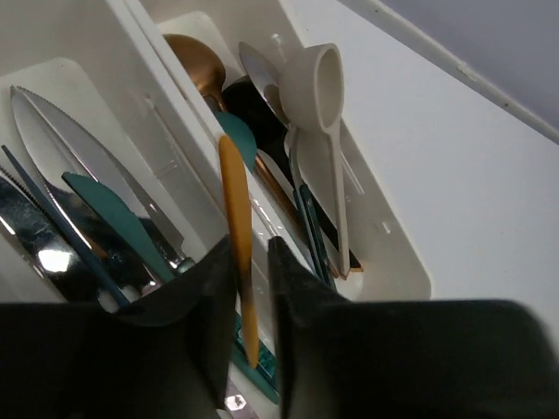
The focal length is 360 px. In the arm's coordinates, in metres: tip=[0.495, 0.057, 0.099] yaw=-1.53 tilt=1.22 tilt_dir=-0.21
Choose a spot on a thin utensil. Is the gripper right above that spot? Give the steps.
Thin utensil: at (230, 162)
Spot straight below the gripper: (182, 256)
Error right in the picture ≈ -0.006 m (measured in the arm's xy plane; from this camera angle, the point appears right of the landing spot)
Error up in the picture ≈ 0.035 m
Picture right, in the arm's axes = (cos(yaw), sin(yaw)) = (cos(-1.53), sin(-1.53)) = (0.041, -0.999)
Picture up, in the arm's axes = (-sin(yaw), cos(yaw)) = (0.999, 0.041)
Move = error right * picture right + error up * picture up = -0.006 * (0.041, -0.999) + 0.035 * (0.999, 0.041) = (0.035, 0.007) m
Target = tip + move = (0.495, 0.057) + (0.035, 0.007) = (0.530, 0.064) m
Length of the move = sqrt(0.035^2 + 0.007^2) = 0.036 m
Lined up (within 0.02 m)? 0.036 >= 0.02, so no
